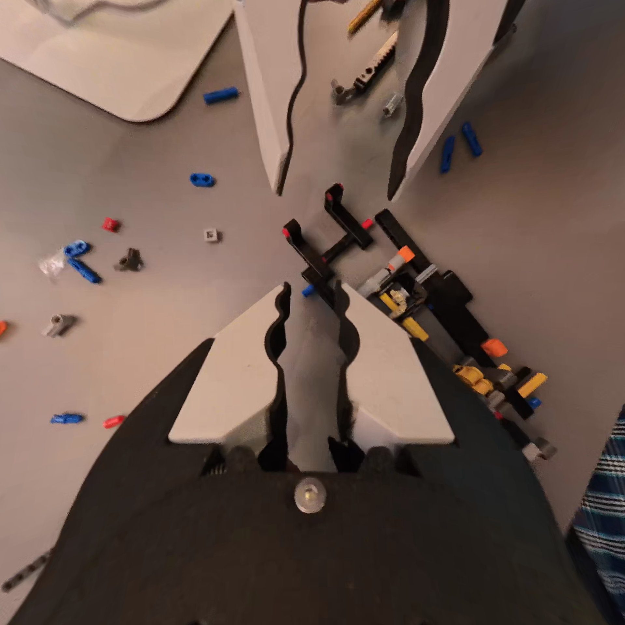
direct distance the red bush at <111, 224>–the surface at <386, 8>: 246 millimetres
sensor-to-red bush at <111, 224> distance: 175 millimetres
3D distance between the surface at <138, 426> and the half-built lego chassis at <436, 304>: 157 millimetres
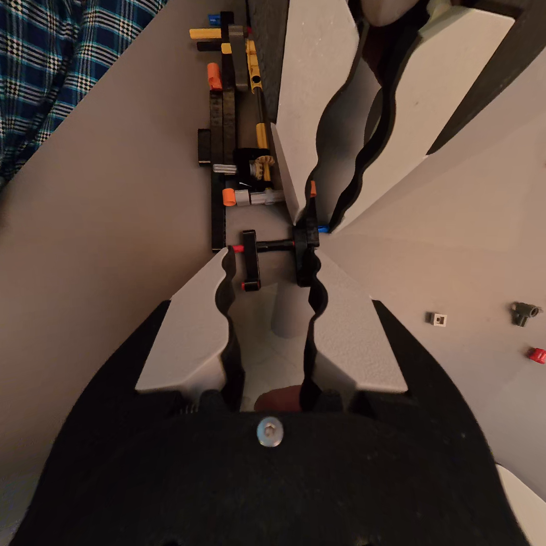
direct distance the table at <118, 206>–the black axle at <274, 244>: 110 millimetres
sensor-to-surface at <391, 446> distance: 47 millimetres
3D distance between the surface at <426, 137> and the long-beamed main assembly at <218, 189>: 112 millimetres
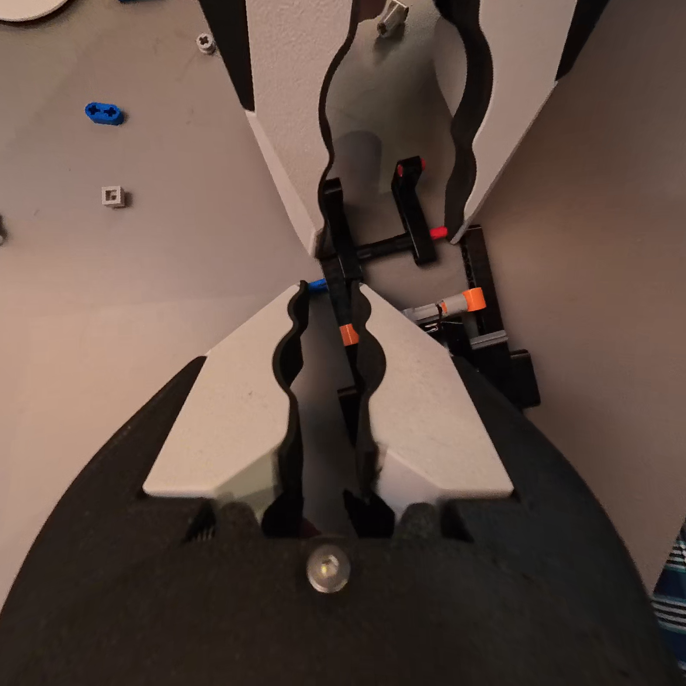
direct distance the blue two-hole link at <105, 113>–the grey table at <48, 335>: 103 millimetres
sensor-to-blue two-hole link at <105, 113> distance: 150 millimetres
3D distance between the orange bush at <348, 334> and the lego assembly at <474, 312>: 56 millimetres
